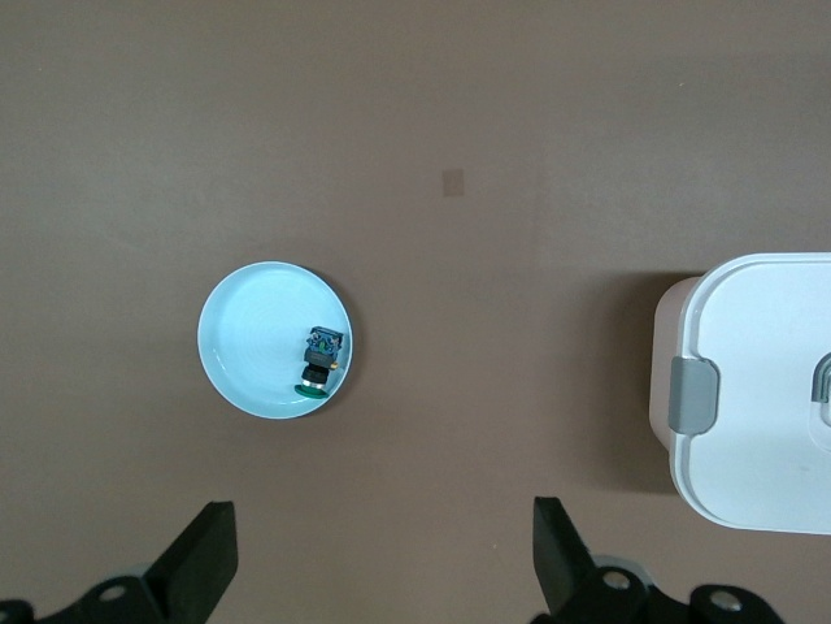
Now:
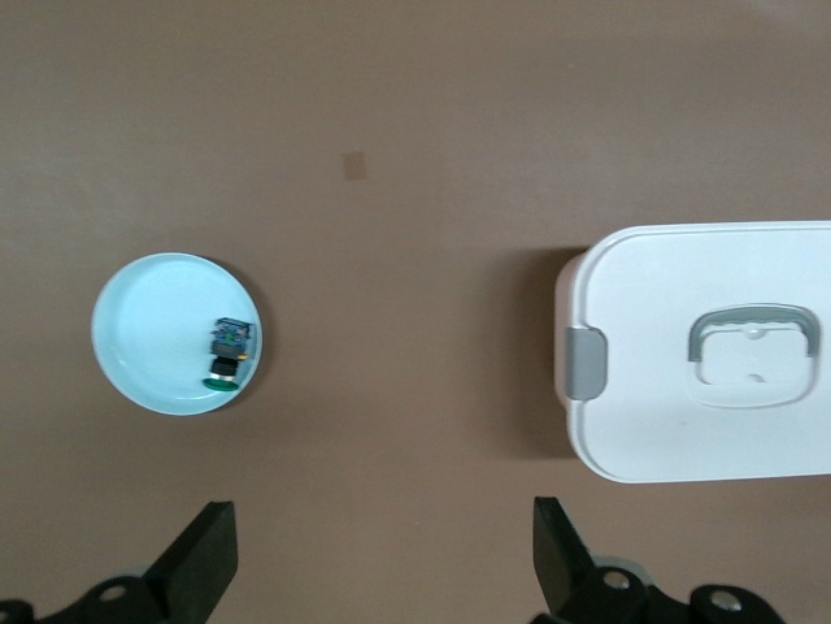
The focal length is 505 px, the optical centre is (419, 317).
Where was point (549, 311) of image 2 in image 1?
[647, 337]
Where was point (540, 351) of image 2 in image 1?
[635, 379]
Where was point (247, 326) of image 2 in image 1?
[339, 336]
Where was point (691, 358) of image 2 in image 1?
[815, 398]
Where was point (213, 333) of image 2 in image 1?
[307, 341]
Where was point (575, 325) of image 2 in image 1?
[685, 355]
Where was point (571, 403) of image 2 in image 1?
[676, 437]
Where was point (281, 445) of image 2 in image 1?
[364, 455]
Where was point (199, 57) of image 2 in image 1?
[310, 77]
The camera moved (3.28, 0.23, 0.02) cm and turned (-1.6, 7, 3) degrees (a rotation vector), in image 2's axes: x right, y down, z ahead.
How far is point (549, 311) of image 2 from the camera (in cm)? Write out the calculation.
Match in image 1: (647, 337)
Lens distortion: small
Corrected for the turn = (647, 337) rotated by (1.6, -7, -3) degrees = (577, 312)
Parallax in x = 577 - 549 = 28 px
Pixels from centre = 577 - 419 = 158 px
Depth = (focal length × move right - pixels from centre × move ahead) / parallax = (505 × 3.28 - 158 × 0.02) / 28 = (1656.4 - 3.16) / 28 = 1653.24 / 28 = 59.0 cm
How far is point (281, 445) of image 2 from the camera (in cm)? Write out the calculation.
Match in image 1: (364, 455)
Lens distortion: small
Corrected for the turn = (364, 455) rotated by (1.6, -7, -3) degrees = (308, 447)
Parallax in x = 308 - 281 = 27 px
Pixels from centre = 308 - 419 = -111 px
Depth = (focal length × move right - pixels from centre × move ahead) / parallax = (505 × 3.28 - (-111) × 0.02) / 27 = (1656.4 - (-2.22)) / 27 = 1658.62 / 27 = 61.4 cm
